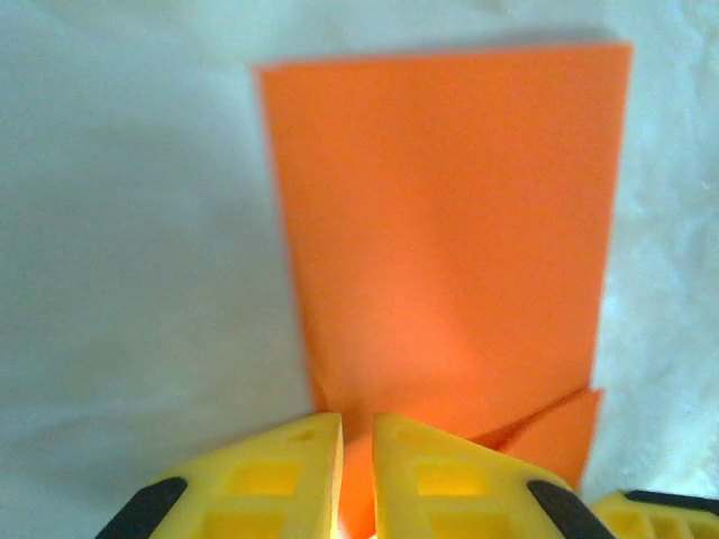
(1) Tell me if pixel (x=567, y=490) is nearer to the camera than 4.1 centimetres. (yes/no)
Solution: no
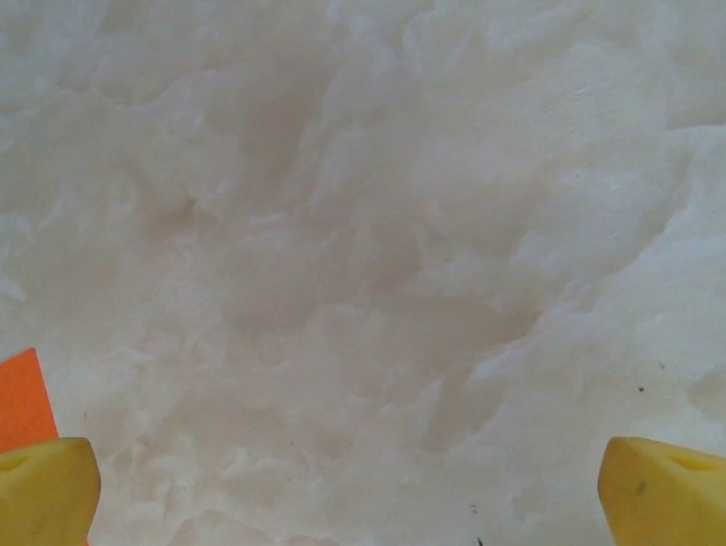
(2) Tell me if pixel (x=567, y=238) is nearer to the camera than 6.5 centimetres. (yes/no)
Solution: no
